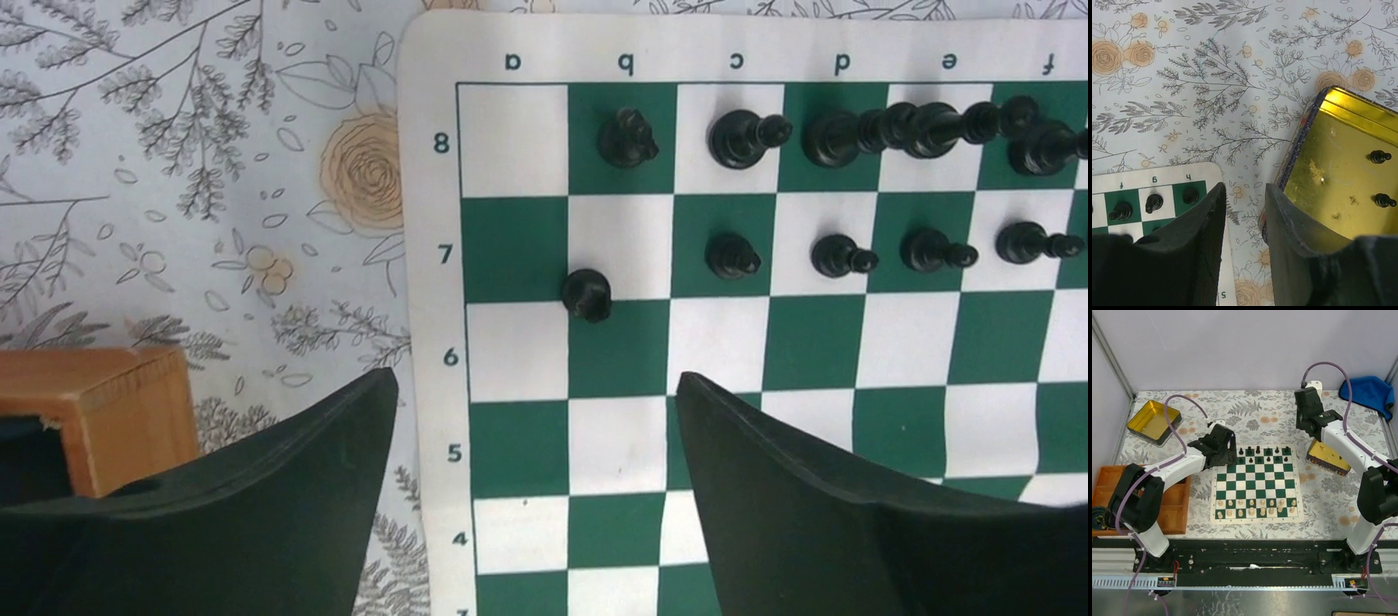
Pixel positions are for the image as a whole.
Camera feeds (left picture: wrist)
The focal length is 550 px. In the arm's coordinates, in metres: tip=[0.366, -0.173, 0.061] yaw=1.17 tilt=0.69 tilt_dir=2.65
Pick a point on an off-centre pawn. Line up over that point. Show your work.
Off-centre pawn: pixel (589, 295)
Spot straight below the gripper: (529, 339)
Gap right in the picture ≈ 0.020 m
Gap up in the picture ≈ 0.018 m
Picture right, in the arm's axes = (cos(yaw), sin(yaw)) = (cos(1.17), sin(1.17)) = (0.390, 0.921)
Picture up, in the arm's axes = (-sin(yaw), cos(yaw)) = (-0.921, 0.390)
Move = gap right × picture right + gap up × picture up = 0.020 × (0.390, 0.921) + 0.018 × (-0.921, 0.390) = (-0.009, 0.025) m
New position = tip + move = (0.366, -0.173) + (-0.009, 0.025) = (0.357, -0.148) m
Distance to move = √((-0.009)² + 0.025²) = 0.027 m
Lined up before moving (within 0.02 m)? 0.027 ≥ 0.02, so no
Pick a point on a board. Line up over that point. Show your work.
Board: pixel (822, 341)
Spot straight below the gripper: (529, 339)
Gap right in the picture ≈ 0.110 m
Gap up in the picture ≈ -0.002 m
Picture right, in the arm's axes = (cos(yaw), sin(yaw)) = (cos(1.17), sin(1.17)) = (0.390, 0.921)
Picture up, in the arm's axes = (-sin(yaw), cos(yaw)) = (-0.921, 0.390)
Move = gap right × picture right + gap up × picture up = 0.110 × (0.390, 0.921) + (-0.002) × (-0.921, 0.390) = (0.045, 0.101) m
New position = tip + move = (0.366, -0.173) + (0.045, 0.101) = (0.411, -0.072) m
Distance to move = √(0.045² + 0.101²) = 0.111 m
Lined up before moving (within 0.02 m)? 0.111 ≥ 0.02, so no
